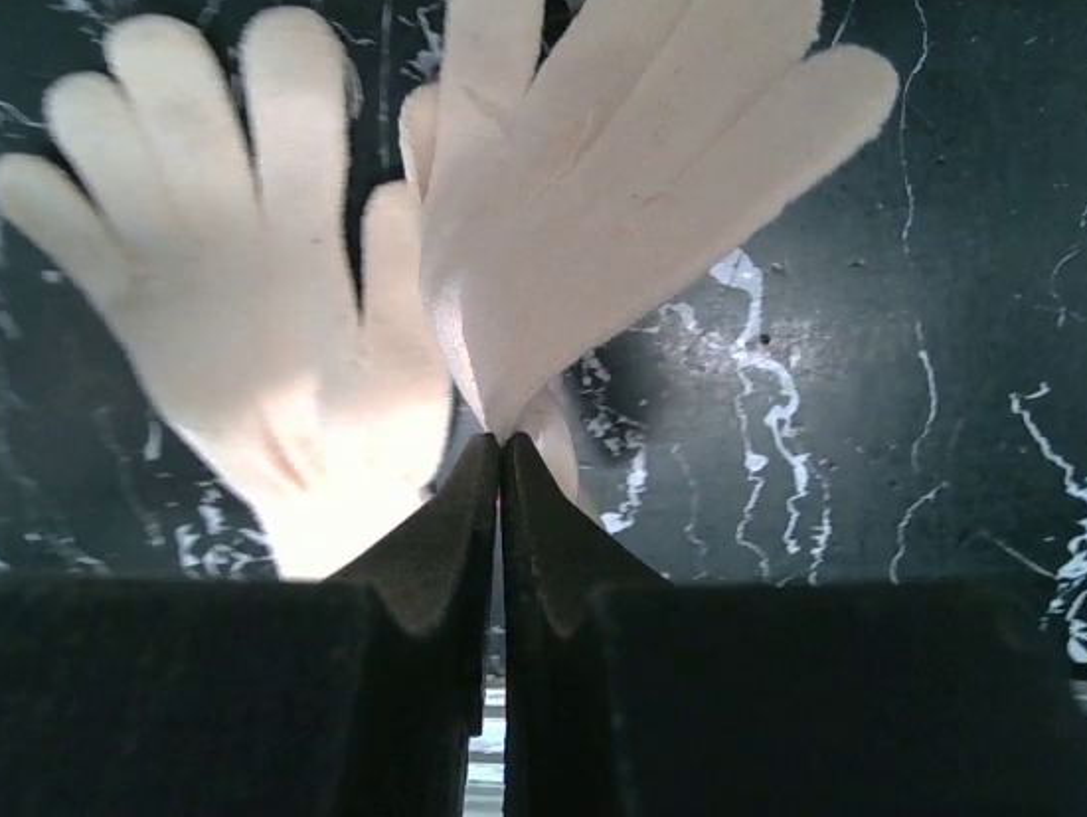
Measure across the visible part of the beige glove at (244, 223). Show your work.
True span: about 17.0 cm
Opposite edges: (104, 43), (435, 467)
Span in pixels = sqrt((435 - 104)^2 + (467 - 43)^2) = 538 px
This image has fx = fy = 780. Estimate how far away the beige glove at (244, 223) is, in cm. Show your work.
Depth = focal length * true span / span in pixels = 780 * 17.0 / 538 = 24.6 cm
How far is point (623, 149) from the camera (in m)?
0.17
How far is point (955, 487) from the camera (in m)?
0.25
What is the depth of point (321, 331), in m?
0.26
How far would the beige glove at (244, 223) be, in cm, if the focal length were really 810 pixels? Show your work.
Depth = focal length * true span / span in pixels = 810 * 17.0 / 538 = 25.6 cm
